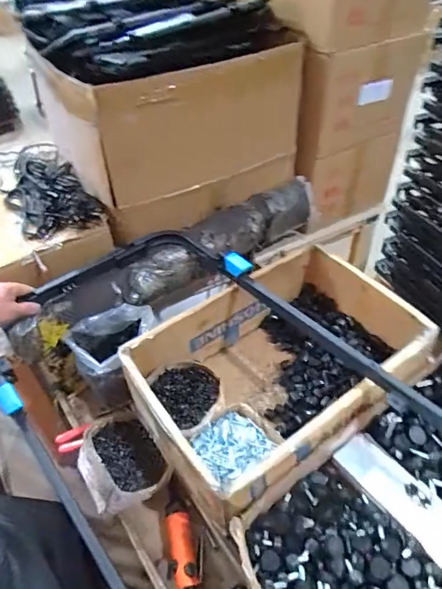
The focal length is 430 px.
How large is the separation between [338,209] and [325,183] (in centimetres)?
11.1

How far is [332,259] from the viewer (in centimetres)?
96.1

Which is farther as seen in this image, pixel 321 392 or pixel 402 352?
pixel 321 392

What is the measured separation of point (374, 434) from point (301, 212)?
662 millimetres

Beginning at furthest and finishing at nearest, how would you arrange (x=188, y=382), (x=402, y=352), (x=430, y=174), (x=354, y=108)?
(x=430, y=174) > (x=354, y=108) > (x=188, y=382) > (x=402, y=352)

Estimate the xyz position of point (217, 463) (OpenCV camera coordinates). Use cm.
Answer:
(-0.6, 29.7, 75.0)

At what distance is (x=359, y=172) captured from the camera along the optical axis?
1.319 meters

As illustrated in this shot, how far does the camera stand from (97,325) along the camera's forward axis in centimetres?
93.1

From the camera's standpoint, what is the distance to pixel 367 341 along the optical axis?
0.929 m

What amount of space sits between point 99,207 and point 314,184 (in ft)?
2.089

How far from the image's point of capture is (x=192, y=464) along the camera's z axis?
650 mm

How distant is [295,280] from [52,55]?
0.726 meters

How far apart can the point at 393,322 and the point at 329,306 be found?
15.4 centimetres

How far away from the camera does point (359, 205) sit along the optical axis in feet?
4.488

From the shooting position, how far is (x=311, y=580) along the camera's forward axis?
2.081 ft

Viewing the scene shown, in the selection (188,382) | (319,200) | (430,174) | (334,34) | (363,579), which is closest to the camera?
(363,579)

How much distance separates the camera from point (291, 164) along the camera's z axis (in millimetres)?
1144

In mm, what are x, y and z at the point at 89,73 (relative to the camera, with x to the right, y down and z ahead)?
(-272, -458, 883)

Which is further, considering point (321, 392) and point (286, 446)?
point (321, 392)

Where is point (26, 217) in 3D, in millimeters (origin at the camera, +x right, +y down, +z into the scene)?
(-456, -182, 1001)

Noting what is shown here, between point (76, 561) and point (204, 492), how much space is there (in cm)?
42.3

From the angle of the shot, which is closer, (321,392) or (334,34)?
(321,392)

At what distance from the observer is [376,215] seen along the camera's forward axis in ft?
4.622
